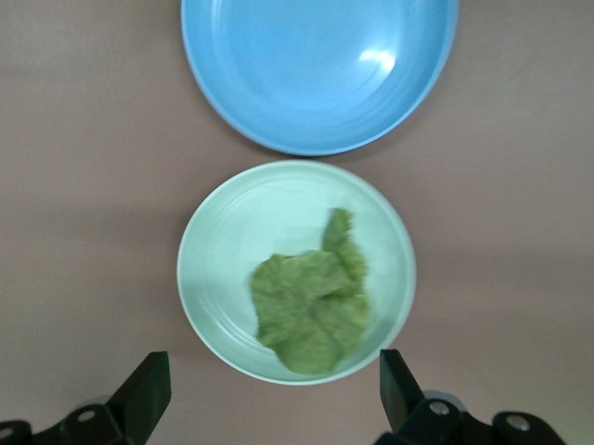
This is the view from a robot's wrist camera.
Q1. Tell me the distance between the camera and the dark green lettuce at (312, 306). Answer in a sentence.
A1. The dark green lettuce at (312, 306) sits about 32.3 cm away.

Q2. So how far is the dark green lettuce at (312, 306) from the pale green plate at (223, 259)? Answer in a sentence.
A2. That's roughly 9.3 cm.

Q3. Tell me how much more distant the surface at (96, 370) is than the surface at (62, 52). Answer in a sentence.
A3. Depth difference is 6.9 cm.

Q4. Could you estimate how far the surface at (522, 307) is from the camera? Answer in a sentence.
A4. I'd say 33.5 cm.

